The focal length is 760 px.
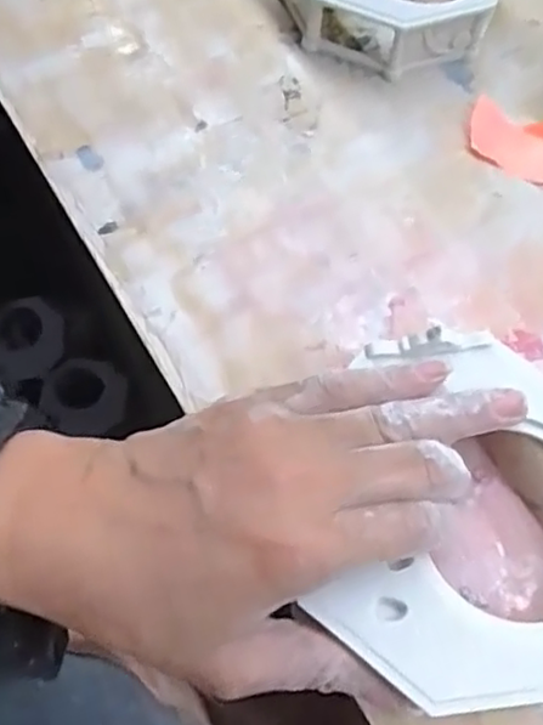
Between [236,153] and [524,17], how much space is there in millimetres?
181

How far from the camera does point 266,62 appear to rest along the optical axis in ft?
1.220

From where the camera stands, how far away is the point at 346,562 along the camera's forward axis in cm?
22.7

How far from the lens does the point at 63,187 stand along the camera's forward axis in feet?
1.105

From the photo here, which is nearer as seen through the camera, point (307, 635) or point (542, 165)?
point (307, 635)

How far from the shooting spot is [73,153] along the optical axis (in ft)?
1.137

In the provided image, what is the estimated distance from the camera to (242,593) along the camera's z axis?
0.224 meters

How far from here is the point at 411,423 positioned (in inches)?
9.80

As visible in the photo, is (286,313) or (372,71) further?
(372,71)

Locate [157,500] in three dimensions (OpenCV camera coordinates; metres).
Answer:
(-0.034, 0.041, 0.231)

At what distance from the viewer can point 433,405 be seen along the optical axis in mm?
253

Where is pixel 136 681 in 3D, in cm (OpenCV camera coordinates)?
(-6.0, 14.2, 35.7)

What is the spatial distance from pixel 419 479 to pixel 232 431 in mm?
59

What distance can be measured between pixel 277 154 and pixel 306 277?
2.57 inches

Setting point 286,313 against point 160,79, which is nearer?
point 286,313

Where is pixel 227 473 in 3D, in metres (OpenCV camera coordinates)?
(-0.013, 0.033, 0.231)

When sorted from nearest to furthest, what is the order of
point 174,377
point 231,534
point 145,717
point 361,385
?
1. point 231,534
2. point 361,385
3. point 174,377
4. point 145,717

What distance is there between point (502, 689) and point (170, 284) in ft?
0.628

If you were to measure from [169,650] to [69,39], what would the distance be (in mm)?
295

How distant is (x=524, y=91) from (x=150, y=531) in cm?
29.0

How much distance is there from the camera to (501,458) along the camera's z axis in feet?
0.972

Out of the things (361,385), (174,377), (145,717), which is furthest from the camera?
(145,717)

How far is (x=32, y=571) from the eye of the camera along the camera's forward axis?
0.231 m
